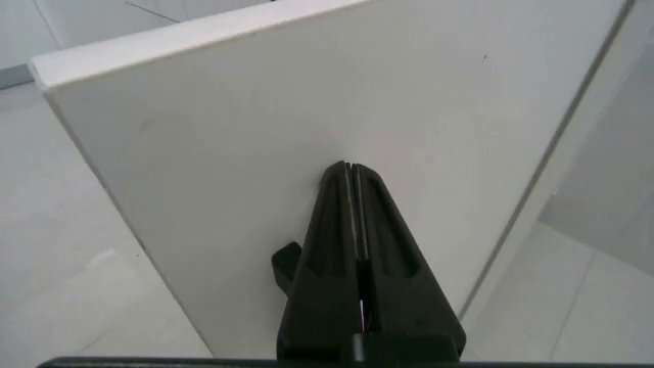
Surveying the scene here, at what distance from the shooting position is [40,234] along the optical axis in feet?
3.397

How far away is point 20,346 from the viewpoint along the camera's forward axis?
76.8 centimetres

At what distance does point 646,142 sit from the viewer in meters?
0.712

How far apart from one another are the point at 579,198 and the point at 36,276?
150.6cm

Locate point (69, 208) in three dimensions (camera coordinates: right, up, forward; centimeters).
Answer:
(-88.5, -8.0, 112.3)

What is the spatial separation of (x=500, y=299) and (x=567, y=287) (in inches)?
7.28

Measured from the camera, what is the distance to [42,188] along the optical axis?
1204 millimetres

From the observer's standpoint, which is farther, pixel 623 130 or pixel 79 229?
pixel 79 229

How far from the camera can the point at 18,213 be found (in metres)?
1.114

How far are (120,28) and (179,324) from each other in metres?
1.018

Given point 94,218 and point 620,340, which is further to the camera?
point 94,218

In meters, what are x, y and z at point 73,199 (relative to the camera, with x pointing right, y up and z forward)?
(-0.898, -0.054, 1.153)

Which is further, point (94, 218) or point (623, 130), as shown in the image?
point (94, 218)

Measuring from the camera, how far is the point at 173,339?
76.8 cm

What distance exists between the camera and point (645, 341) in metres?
0.723

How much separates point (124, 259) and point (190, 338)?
36.1 cm

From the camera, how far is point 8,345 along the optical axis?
77.0 cm

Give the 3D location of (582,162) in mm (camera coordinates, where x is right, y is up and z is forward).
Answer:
(650, 58, 823)

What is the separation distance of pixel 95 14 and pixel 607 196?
6.051ft

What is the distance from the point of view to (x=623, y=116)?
2.374 ft

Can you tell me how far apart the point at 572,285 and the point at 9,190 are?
1.851m
